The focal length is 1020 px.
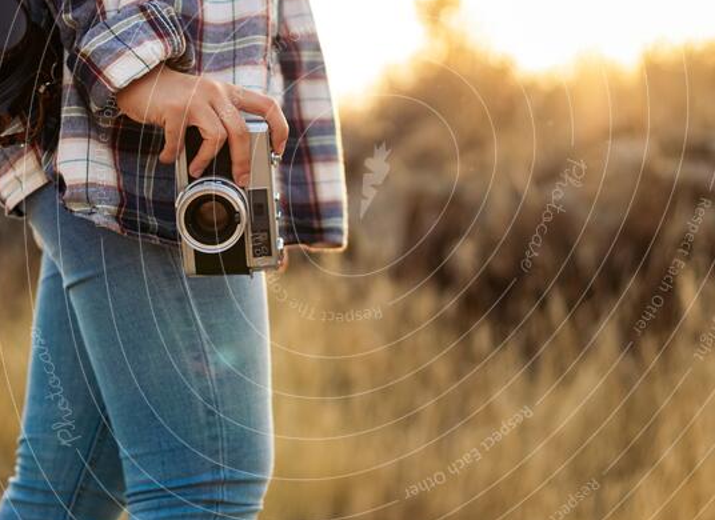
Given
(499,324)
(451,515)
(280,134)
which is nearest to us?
(280,134)

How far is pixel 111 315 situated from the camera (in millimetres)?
1094

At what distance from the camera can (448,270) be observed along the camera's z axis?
2.85m

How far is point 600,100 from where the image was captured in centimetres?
279

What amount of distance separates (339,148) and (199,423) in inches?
15.0

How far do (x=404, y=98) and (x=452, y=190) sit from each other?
443 millimetres

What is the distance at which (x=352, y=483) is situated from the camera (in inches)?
92.9

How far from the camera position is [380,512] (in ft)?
7.55

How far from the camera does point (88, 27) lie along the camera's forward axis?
1021 millimetres

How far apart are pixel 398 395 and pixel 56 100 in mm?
1604

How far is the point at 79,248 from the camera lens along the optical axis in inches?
42.9

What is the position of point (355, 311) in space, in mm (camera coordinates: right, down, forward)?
(-5, 142, 2837)

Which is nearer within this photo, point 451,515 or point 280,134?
point 280,134

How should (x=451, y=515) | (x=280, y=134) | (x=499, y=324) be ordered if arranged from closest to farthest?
(x=280, y=134), (x=451, y=515), (x=499, y=324)

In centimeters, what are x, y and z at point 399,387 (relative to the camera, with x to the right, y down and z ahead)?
(11, 32, 259)

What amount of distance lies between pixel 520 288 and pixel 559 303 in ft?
0.41

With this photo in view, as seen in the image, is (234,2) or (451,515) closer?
(234,2)

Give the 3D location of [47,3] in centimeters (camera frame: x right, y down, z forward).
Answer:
(-33, -28, 109)

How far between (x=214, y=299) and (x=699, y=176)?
1833mm

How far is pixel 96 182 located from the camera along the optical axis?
3.42ft

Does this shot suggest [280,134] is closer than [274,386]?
Yes

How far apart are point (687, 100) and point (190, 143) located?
2024 mm

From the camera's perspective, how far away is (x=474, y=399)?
8.30 ft
